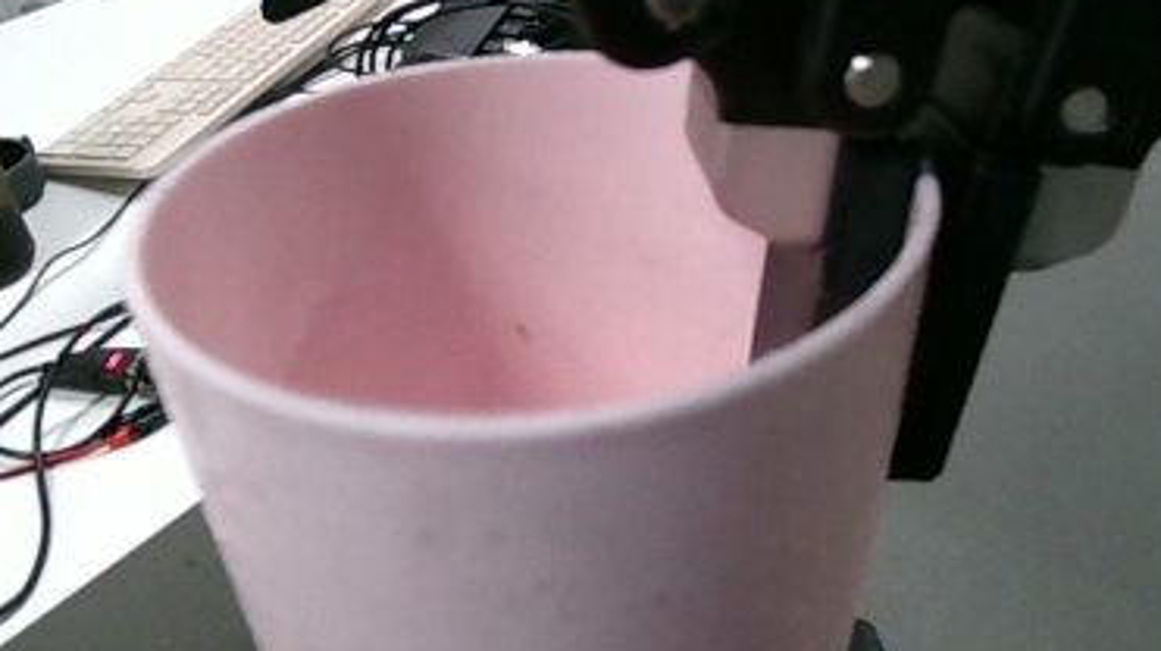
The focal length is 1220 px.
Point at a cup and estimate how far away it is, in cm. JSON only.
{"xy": [542, 539], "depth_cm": 8.2}
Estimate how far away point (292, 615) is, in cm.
9.5
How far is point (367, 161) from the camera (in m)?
0.127
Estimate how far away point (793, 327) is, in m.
0.126
